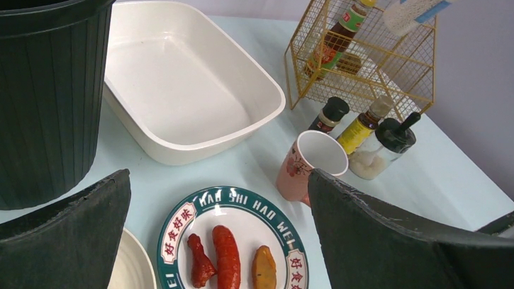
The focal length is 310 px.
Operator: how far left or right do the fingers have to go to be in line with the green-rimmed plate at pixel x=229, y=206
Robot: Right: 0.5in
Operator: From the fingertips, how far forward (along the gripper axis) is the green-rimmed plate at pixel x=229, y=206?
A) 5.0in
B) 2.9in
Robot: A
